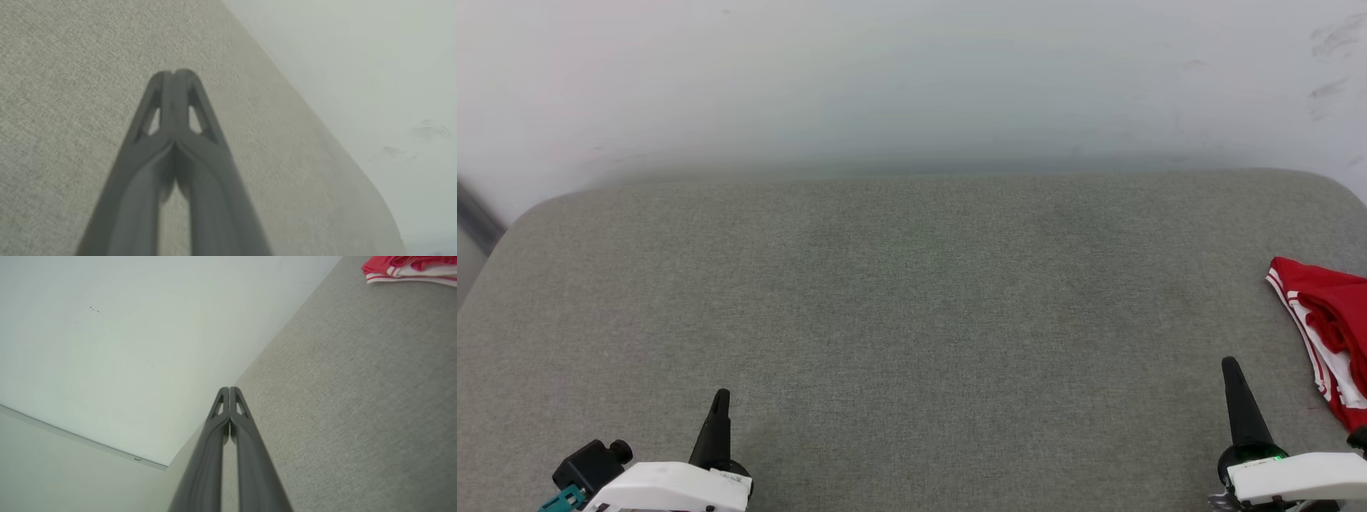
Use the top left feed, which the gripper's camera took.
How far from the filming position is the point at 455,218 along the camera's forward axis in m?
1.14

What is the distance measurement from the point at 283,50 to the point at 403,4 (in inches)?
8.83

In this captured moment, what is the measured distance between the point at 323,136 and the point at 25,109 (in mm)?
381

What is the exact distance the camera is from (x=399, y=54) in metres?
0.76

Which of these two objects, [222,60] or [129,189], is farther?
[222,60]

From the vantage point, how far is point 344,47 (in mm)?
756

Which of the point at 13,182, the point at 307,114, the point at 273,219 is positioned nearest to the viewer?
the point at 13,182

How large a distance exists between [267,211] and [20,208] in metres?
0.20

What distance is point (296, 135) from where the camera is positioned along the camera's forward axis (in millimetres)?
435

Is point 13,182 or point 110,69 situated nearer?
point 13,182

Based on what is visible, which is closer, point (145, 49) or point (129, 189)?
point (129, 189)

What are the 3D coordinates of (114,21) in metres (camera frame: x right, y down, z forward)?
(-0.078, -0.073, 0.258)

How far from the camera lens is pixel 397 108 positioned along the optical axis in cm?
86.2

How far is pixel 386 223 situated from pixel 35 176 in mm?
497

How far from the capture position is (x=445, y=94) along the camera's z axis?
82.5 centimetres

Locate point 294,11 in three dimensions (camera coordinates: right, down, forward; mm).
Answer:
(122, -211, 702)

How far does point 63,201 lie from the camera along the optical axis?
19.2 cm

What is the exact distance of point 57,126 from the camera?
199mm

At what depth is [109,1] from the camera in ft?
0.85

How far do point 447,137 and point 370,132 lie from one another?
0.16 metres

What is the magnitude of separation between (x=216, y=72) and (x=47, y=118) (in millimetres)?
175

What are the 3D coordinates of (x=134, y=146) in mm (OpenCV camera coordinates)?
(-19, 4, 81)

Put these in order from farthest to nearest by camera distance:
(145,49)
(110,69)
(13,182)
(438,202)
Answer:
(438,202) > (145,49) > (110,69) > (13,182)
